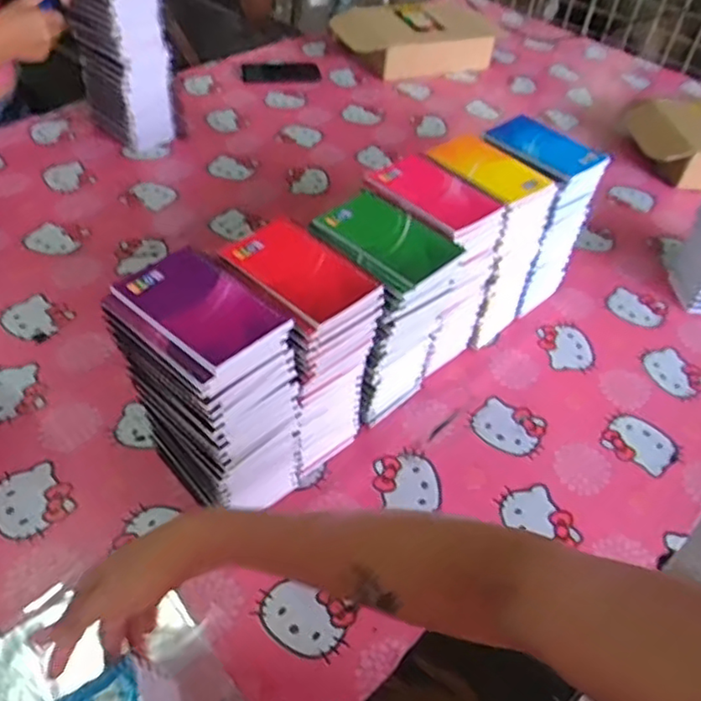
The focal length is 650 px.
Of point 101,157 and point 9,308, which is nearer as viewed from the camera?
point 9,308

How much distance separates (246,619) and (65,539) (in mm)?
200

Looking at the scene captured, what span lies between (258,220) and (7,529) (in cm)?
58.8

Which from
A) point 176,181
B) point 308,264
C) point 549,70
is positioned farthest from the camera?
point 549,70

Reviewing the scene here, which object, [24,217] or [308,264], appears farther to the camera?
[24,217]

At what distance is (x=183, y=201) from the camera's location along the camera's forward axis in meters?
1.070

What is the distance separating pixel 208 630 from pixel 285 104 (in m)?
1.072

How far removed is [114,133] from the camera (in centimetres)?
116.6

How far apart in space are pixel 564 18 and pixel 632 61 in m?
0.258

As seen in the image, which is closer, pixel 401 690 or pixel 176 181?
pixel 401 690

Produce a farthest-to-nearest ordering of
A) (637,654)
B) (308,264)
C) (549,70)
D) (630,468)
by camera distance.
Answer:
(549,70) → (630,468) → (308,264) → (637,654)

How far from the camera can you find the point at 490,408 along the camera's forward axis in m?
0.802

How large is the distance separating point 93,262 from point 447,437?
0.564 m

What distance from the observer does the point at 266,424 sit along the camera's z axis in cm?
57.0

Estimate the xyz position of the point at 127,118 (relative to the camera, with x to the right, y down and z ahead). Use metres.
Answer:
(-0.384, -0.398, 1.117)

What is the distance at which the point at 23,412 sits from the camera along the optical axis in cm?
74.1

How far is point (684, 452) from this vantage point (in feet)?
2.583

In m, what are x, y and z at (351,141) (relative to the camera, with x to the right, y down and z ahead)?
(0.003, -0.408, 1.267)

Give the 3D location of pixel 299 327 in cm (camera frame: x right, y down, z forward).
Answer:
(-4.3, -1.9, 54.6)

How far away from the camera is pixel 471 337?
33.60 inches

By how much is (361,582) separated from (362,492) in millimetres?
275

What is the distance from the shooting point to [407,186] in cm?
70.6

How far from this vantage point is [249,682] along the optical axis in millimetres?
558
